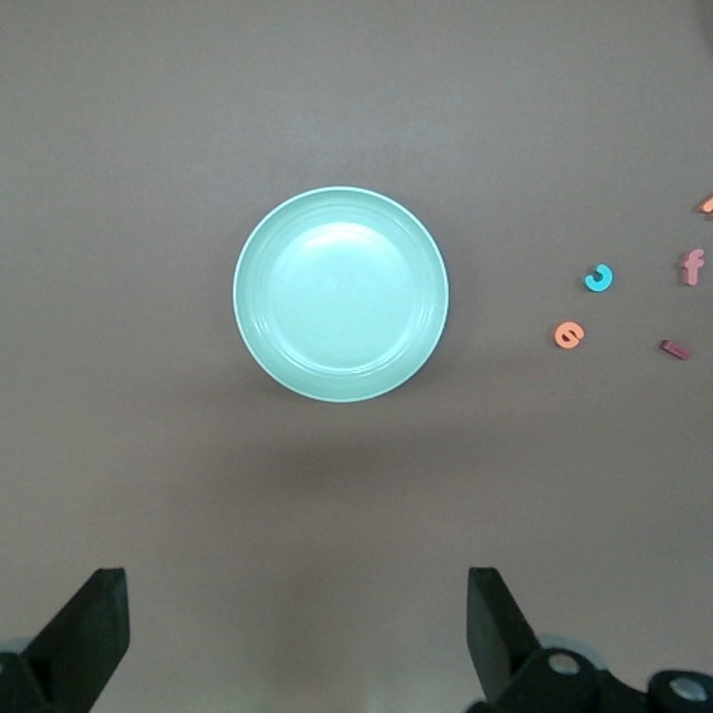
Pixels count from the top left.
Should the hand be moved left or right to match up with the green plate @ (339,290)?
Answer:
Right.
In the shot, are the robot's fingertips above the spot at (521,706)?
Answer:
Yes.
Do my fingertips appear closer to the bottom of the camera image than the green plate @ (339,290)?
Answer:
Yes.
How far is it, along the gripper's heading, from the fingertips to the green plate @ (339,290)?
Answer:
Around 39.2 centimetres.
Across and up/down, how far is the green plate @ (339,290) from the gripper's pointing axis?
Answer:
Right 1.3 centimetres; up 9.7 centimetres.
